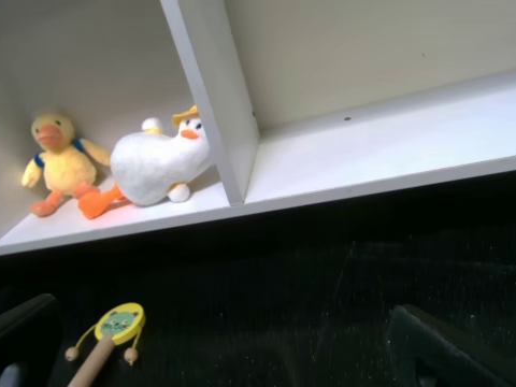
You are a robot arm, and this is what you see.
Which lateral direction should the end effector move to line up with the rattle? left
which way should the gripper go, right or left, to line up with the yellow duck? left
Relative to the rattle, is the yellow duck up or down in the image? up
